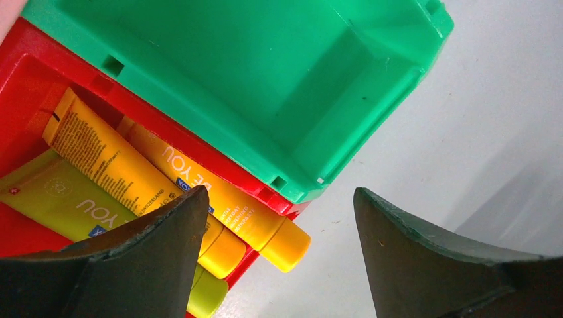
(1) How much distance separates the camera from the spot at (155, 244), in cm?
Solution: Depth: 8.9 centimetres.
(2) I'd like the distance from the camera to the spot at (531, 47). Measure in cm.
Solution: I'd say 24.4 centimetres.
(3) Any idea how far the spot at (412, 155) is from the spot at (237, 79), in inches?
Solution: Estimated: 6.6 inches.
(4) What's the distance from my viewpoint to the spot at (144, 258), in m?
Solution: The spot at (144, 258) sits about 0.082 metres away.
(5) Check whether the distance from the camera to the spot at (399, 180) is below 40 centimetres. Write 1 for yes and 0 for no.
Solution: 1
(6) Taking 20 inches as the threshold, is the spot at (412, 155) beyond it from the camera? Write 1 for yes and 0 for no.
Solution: 0
